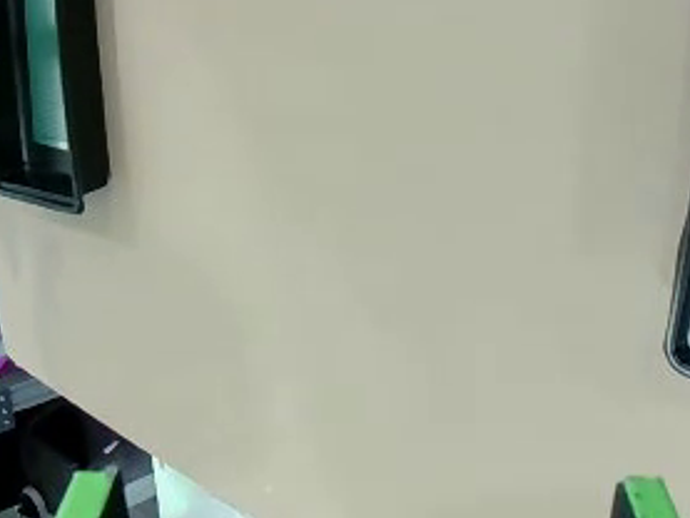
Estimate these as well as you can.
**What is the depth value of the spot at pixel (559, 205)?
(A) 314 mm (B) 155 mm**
A

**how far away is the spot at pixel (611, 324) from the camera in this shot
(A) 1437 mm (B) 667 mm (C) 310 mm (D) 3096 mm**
C

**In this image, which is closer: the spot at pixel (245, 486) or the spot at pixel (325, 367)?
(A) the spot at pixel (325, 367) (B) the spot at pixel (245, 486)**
A

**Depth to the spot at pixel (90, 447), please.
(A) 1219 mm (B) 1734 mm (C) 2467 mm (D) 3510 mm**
C

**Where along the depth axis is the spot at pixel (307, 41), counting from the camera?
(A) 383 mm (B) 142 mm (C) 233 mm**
A

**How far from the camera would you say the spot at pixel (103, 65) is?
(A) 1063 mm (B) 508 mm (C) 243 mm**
B

